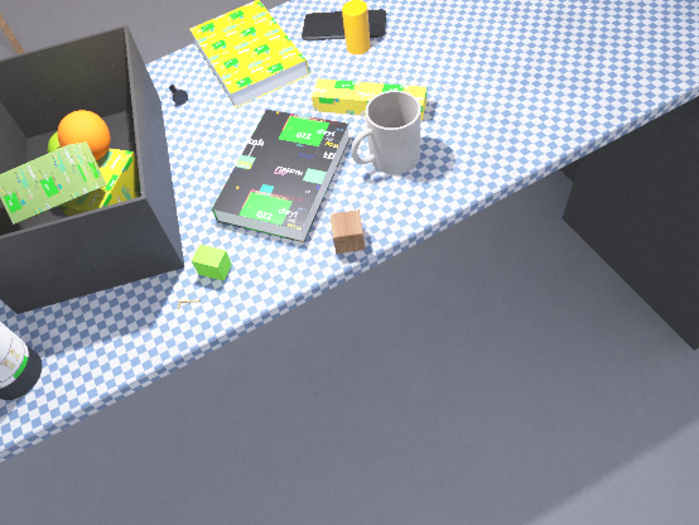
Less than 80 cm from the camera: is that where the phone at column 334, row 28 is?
no

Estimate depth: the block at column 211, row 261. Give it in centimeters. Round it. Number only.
89

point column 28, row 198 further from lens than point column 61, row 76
no

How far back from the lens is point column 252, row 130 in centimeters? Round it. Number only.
107

